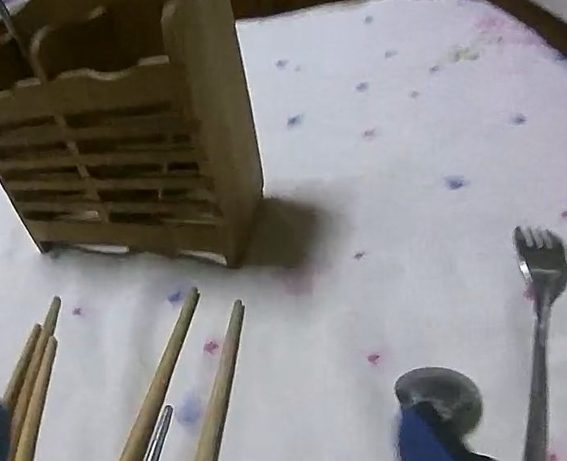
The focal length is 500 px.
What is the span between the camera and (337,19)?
1.727ft

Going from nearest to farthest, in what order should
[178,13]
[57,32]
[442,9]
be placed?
[178,13]
[57,32]
[442,9]

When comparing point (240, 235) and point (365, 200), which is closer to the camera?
point (240, 235)

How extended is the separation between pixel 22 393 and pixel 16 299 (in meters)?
0.074

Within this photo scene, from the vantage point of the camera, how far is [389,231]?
265 millimetres

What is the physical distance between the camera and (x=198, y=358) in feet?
0.713

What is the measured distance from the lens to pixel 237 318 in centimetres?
23.3

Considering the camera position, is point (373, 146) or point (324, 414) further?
point (373, 146)

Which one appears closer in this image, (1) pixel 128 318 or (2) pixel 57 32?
(2) pixel 57 32

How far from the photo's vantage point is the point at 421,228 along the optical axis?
26.3 cm

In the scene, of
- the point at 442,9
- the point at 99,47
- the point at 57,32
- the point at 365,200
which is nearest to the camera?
the point at 57,32

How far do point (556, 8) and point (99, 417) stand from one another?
22.03 inches

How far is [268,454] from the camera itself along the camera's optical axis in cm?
17.7

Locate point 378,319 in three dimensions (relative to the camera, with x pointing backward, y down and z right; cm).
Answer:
(-22.0, 3.9, 4.3)

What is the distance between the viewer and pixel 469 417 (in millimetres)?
175

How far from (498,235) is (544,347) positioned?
73 millimetres

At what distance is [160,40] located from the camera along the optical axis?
0.248m

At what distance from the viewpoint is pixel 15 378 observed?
21.6 centimetres

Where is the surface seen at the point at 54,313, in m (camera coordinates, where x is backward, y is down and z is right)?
(-0.249, 0.045, -0.123)

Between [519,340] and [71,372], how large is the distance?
20.8 cm

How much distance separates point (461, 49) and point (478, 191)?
8.99 inches

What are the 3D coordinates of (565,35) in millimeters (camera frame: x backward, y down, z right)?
(-447, -209, 311)

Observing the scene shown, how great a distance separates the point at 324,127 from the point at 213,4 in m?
0.160
